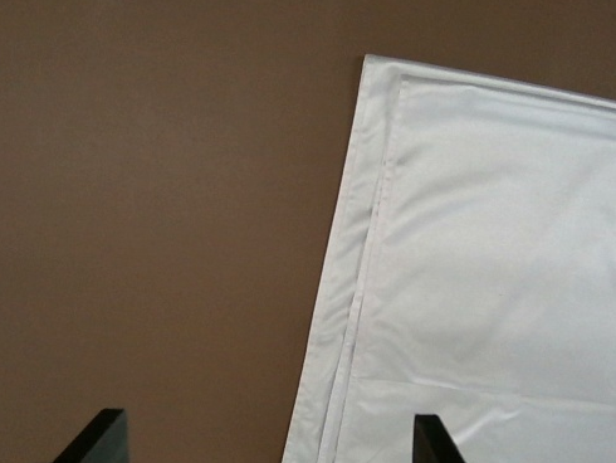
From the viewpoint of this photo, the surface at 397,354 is fifty-eight centimetres away.
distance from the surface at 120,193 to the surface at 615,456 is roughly sixty-eight centimetres
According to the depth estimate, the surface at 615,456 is sixty centimetres from the camera.
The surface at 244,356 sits fifty-eight centimetres from the camera.
